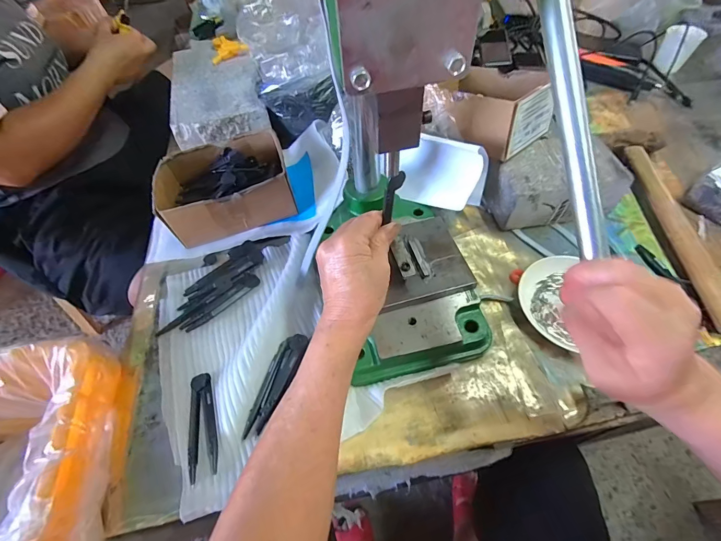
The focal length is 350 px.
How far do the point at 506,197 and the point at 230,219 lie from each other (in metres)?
0.343

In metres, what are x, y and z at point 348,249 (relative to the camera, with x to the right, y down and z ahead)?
(-0.010, -0.017, 0.287)

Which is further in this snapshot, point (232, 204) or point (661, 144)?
point (661, 144)

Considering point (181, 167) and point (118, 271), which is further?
point (118, 271)

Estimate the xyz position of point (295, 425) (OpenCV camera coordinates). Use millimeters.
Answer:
(-45, 108, 244)

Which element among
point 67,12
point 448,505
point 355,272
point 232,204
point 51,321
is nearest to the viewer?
point 355,272

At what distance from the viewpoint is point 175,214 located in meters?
0.413

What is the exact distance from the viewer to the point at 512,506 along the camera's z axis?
46.2 cm

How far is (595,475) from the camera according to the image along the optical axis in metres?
0.742

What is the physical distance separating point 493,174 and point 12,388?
0.589 metres

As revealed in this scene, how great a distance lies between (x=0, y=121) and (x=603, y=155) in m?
0.798

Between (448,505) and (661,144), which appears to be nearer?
(661,144)

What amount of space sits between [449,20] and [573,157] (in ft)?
0.347

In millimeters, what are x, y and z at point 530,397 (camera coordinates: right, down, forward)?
(164, 122, 339)

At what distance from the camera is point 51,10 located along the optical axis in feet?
5.206

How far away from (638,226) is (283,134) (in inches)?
20.03

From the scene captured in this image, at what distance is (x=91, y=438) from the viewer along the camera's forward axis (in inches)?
13.01

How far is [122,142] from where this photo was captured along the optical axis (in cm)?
72.6

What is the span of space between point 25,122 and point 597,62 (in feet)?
3.043

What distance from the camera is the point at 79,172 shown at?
0.653 meters

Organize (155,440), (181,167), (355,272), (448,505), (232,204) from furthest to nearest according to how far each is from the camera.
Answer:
(448,505) > (181,167) > (232,204) > (155,440) > (355,272)

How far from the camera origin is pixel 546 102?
1.418 feet

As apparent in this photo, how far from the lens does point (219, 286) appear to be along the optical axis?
0.416 meters
